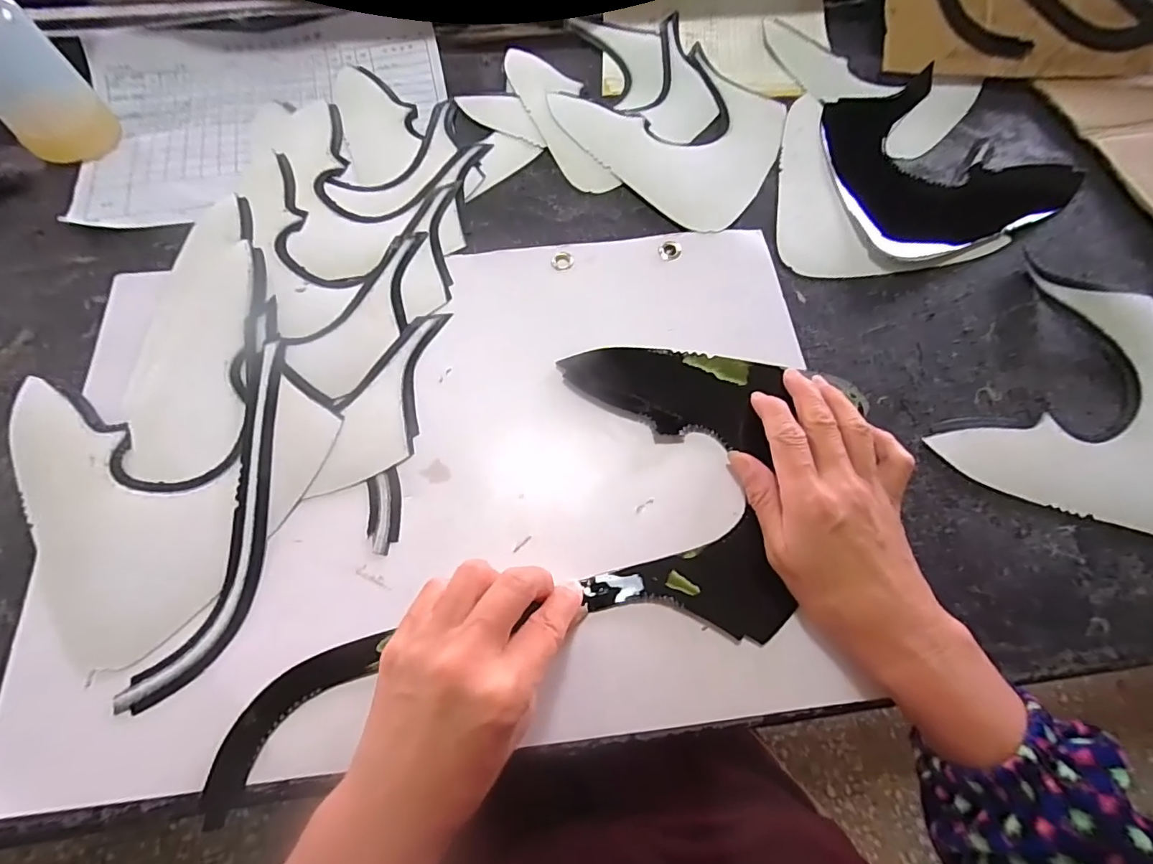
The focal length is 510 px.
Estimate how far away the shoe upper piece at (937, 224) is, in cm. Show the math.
Edges: (775, 233), (1082, 173)
True span ≈ 24.6 cm
Apparent span = √((1082 - 775)² + (233 - 173)²) = 313 px
Distance = focal length × true span / apparent span = 510 × 24.6 / 313 = 40.1 cm
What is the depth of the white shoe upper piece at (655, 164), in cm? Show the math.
Edges: (551, 97), (735, 221)
True span ≈ 18.5 cm
Apparent span = √((735 - 551)² + (221 - 97)²) = 222 px
Distance = focal length × true span / apparent span = 510 × 18.5 / 222 = 42.5 cm
